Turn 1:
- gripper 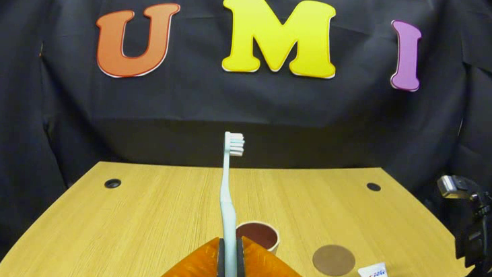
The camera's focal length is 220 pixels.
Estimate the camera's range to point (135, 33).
20.6 inches
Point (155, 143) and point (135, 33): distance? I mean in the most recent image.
15.9 inches
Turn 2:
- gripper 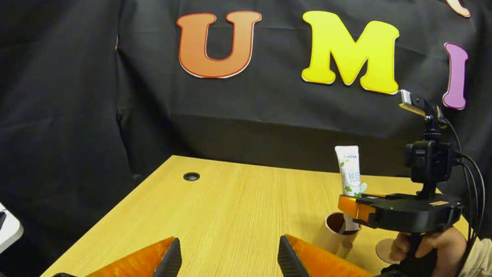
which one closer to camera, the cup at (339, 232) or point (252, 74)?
the cup at (339, 232)
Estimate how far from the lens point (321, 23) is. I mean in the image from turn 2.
22.1 inches
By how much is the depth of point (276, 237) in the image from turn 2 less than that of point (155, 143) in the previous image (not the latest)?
9.5 inches
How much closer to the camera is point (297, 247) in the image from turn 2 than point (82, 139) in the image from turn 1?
18.7 inches
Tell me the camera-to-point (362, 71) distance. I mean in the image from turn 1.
22.5 inches
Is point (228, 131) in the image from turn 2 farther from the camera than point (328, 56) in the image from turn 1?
yes
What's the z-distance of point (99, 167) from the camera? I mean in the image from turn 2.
24.4 inches
